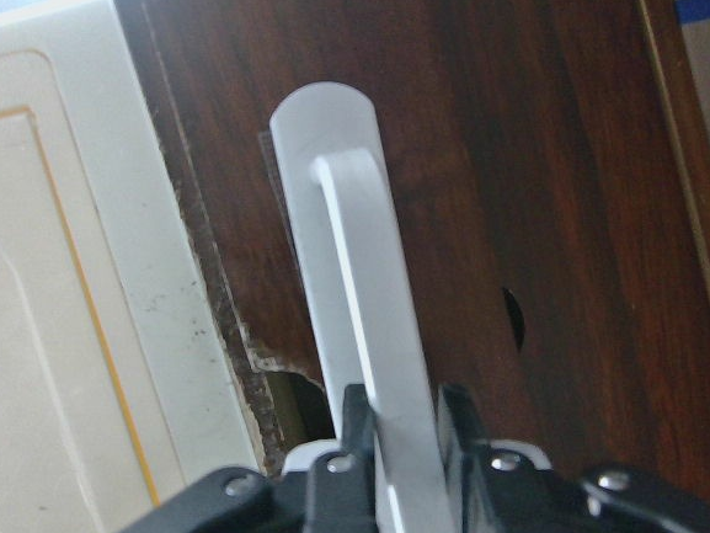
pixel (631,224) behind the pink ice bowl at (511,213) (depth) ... Not in this picture.
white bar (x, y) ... (374,344)
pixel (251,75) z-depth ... 18cm.
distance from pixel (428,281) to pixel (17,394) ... 16cm.
